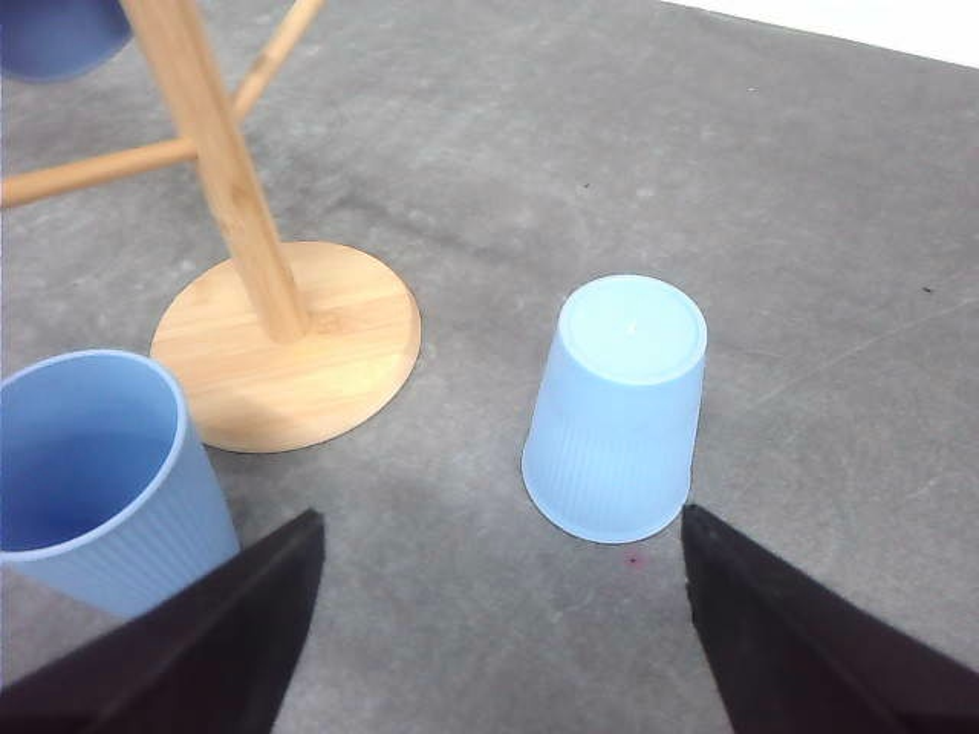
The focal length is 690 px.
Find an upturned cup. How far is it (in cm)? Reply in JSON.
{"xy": [615, 410], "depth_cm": 26.3}
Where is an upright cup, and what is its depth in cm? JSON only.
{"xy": [97, 479], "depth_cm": 29.9}
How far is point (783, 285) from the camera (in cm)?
43.1
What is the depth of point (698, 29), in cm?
62.9
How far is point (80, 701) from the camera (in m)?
0.07
